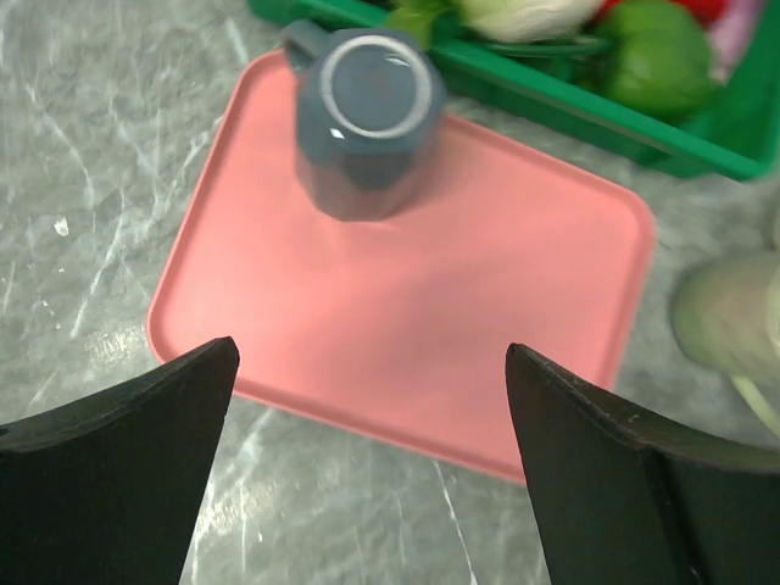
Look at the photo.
(1) Given the gripper's current pointing direction, how far ahead of the fingertips is the mug at column 369, row 92 in m? Leave out the unit.
Solution: 0.121
(2) Verify: TCP axis passes within 0.009 m of the mug at column 369, row 92.
Solution: no
(3) Looking at the gripper, is the green crate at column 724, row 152 off to its left or its right?
Solution: right
(4) What's the approach distance from the fingertips to the tray at column 372, row 329 in m? Leave out the unit.
Solution: 0.104
(5) how far ahead of the gripper tips is the green crate along its axis
(in m) Leave out the unit.
Solution: 0.180
